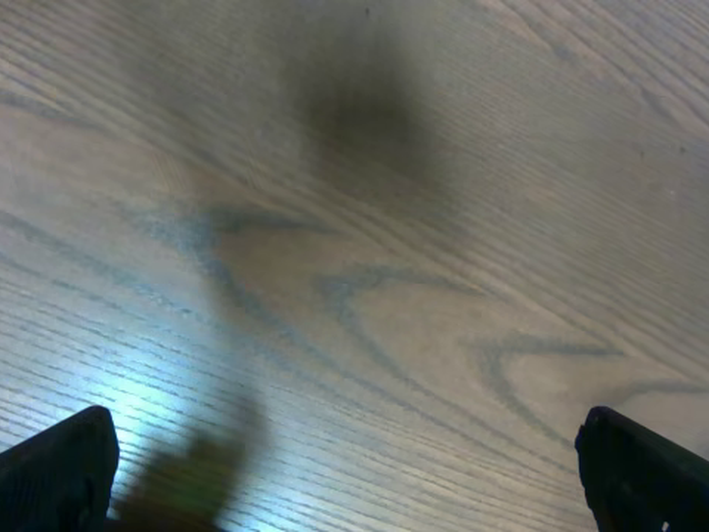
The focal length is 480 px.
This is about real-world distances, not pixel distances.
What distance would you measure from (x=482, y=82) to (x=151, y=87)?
0.208m

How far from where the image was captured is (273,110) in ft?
0.931

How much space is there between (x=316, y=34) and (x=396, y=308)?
175 mm

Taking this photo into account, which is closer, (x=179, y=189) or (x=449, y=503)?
(x=179, y=189)

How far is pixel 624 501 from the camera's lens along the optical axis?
0.261ft

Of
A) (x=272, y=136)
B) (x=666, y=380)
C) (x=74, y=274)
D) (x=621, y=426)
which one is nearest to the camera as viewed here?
(x=621, y=426)

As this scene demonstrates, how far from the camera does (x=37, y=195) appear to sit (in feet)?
0.816

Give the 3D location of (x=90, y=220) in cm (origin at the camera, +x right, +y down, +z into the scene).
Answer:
(-14.3, -2.4, 25.5)

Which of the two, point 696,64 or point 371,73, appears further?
point 696,64

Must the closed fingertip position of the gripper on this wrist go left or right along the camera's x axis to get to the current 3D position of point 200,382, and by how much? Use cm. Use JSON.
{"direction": "left", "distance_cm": 8.3}

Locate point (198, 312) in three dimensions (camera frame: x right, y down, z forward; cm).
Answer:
(-8.7, 2.6, 26.6)

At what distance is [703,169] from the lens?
36.6cm

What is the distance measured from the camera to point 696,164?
364 millimetres

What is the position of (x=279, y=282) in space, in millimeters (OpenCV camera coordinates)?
(-44, 10, 279)

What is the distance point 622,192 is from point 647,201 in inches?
0.88

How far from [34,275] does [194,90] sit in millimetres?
133

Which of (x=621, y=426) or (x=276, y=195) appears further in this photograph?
(x=276, y=195)

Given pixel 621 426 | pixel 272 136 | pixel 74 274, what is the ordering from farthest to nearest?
1. pixel 272 136
2. pixel 74 274
3. pixel 621 426

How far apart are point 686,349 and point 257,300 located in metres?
0.308

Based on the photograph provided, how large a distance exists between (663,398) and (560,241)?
0.137 m

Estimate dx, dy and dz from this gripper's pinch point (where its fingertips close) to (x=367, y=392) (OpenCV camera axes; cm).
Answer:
(1.1, 4.2, 19.3)

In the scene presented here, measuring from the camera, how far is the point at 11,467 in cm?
6.9

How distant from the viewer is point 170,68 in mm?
270

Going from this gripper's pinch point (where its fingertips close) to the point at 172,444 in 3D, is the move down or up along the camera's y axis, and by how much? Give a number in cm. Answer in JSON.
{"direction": "down", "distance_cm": 6.3}

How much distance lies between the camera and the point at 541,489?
31.4cm

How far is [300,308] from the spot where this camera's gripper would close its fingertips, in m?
0.188

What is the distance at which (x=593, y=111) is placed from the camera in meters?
0.343
